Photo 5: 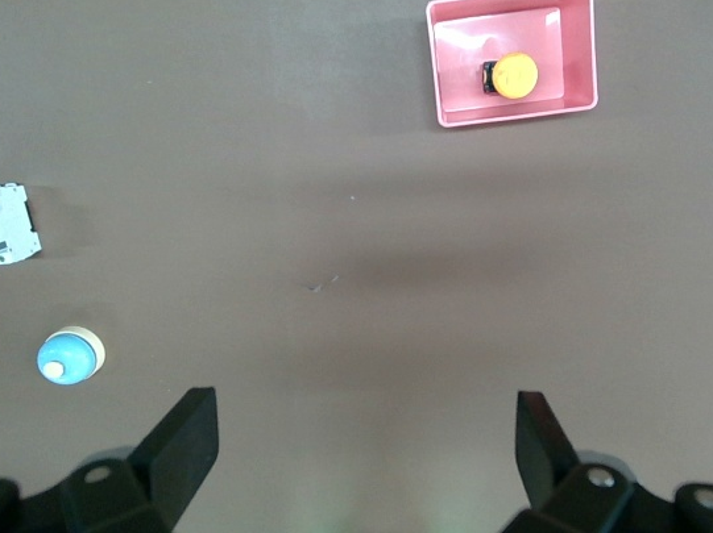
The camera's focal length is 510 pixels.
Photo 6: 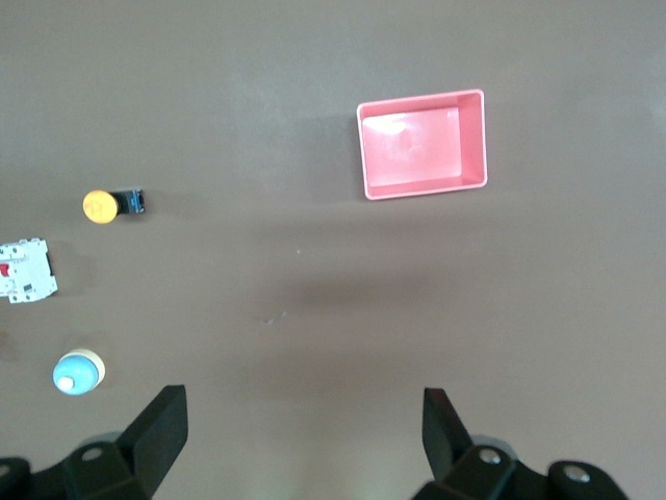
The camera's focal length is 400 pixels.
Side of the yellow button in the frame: left.
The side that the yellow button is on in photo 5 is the right.
